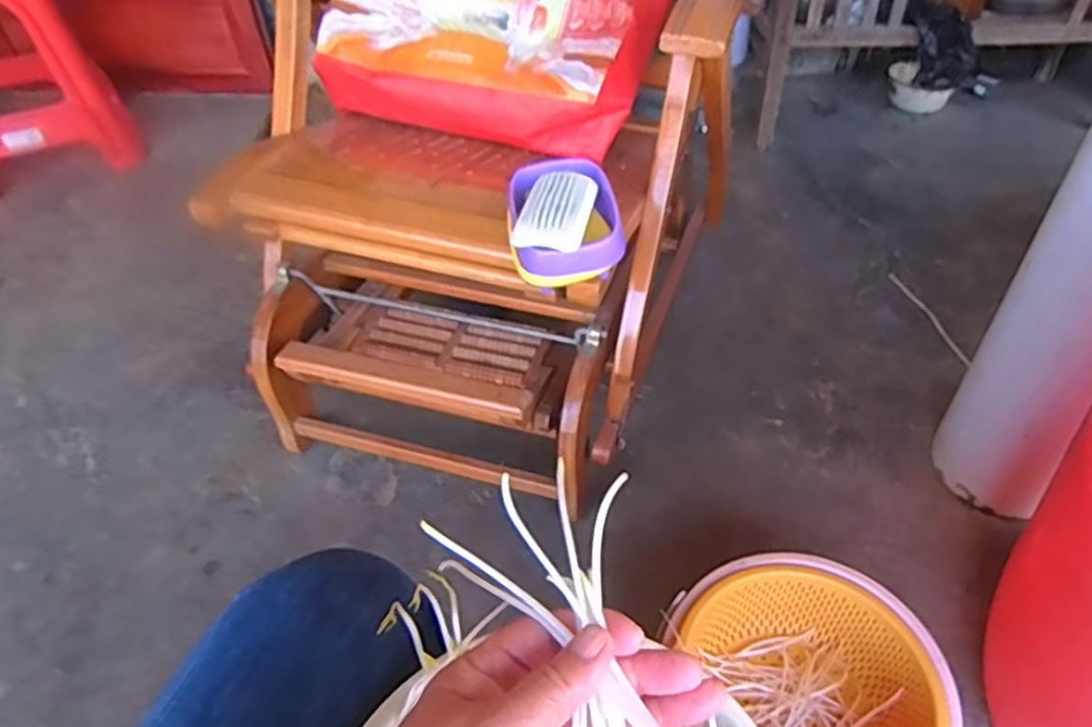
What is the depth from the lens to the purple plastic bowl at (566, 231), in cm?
73.7
